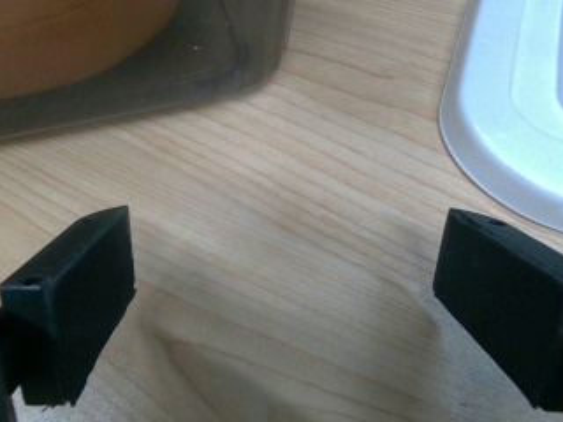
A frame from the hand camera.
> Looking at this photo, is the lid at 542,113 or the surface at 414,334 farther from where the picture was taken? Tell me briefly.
Probably the lid at 542,113.
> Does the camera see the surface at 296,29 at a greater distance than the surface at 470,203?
Yes
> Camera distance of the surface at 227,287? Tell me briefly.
Somewhere near 108 mm.
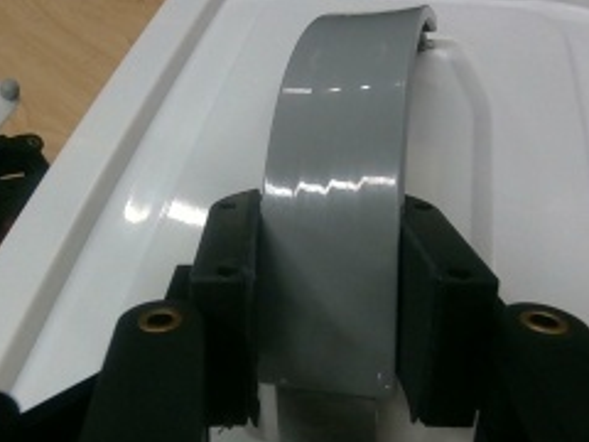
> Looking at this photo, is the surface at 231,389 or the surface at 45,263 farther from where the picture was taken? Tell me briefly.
Probably the surface at 45,263.
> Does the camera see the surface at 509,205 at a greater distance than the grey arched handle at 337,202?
Yes
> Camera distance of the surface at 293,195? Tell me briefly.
Somewhere near 95 mm.
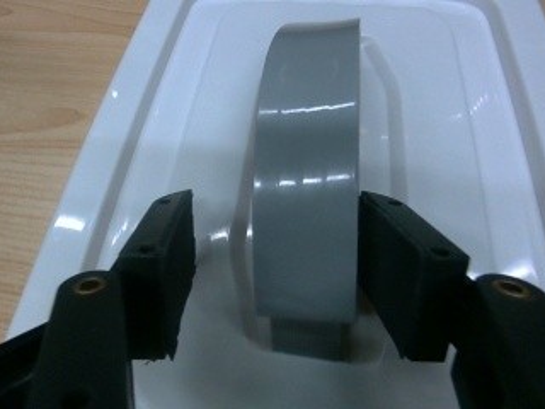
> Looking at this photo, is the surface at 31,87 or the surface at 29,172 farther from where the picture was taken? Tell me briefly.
Probably the surface at 31,87.
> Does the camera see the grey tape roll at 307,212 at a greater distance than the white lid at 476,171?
No
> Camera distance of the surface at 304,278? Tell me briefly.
Somewhere near 96 mm.
